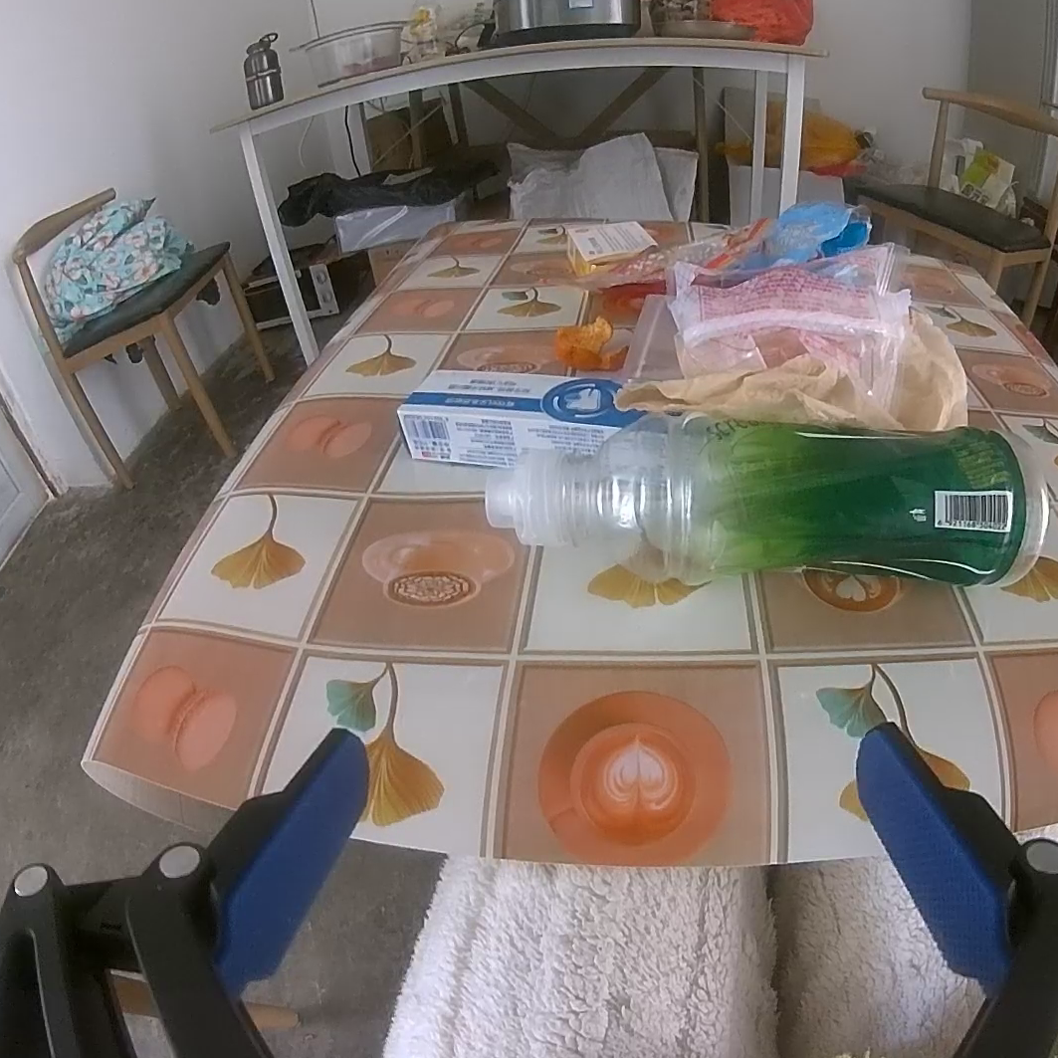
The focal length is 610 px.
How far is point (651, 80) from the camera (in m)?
1.45
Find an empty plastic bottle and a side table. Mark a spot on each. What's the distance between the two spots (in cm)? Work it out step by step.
Empty plastic bottle: at (772, 505), depth ≈ 22.2 cm
Side table: at (513, 58), depth ≈ 80.0 cm
Gap in the image plane ≈ 91.6 cm
Depth gap = 80.0 − 22.2 = 57.8 cm
Total distance = √(gap in the image plane² + depth gap²) = √(91.6² + 57.8²) = 108.3 cm
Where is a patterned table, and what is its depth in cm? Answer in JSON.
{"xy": [414, 689], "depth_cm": 23.4}
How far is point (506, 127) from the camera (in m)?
1.75
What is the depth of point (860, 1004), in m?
0.18
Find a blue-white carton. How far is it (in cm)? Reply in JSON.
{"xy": [504, 417], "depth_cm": 30.3}
